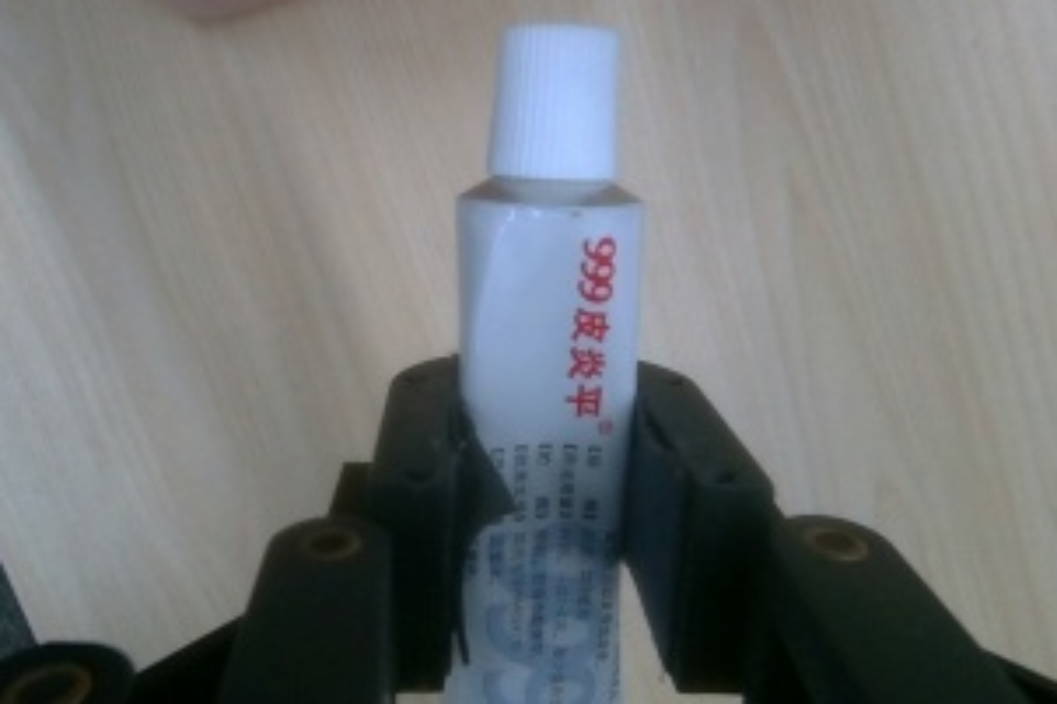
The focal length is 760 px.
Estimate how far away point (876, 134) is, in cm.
22.7
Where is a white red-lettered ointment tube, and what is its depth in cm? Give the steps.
Position in the image: (537, 348)
Endpoints: (464, 404), (632, 412)
Span in the image = √((632 − 464)² + (412 − 404)²) = 168 px
Actual span ≈ 2.0 cm
Depth = focal length × actual span / span in the image = 760 × 2.0 / 168 = 9.0 cm
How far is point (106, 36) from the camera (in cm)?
20.6
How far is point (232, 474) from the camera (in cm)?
22.1
